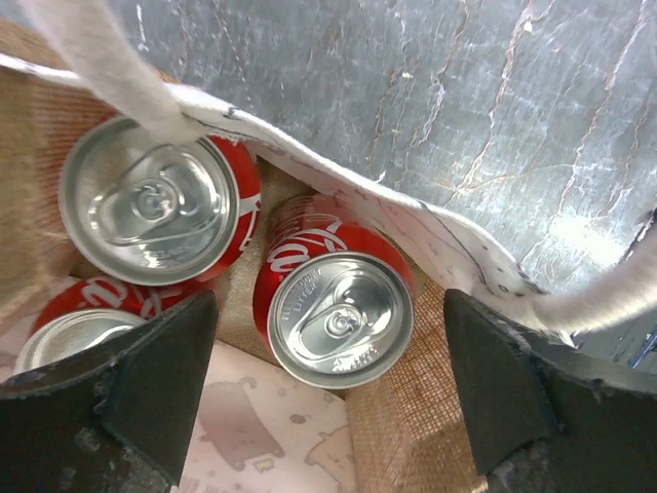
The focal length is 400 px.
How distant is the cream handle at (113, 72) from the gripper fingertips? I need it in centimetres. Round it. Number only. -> 10
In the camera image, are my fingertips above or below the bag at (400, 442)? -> above
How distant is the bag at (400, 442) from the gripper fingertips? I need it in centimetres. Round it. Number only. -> 7
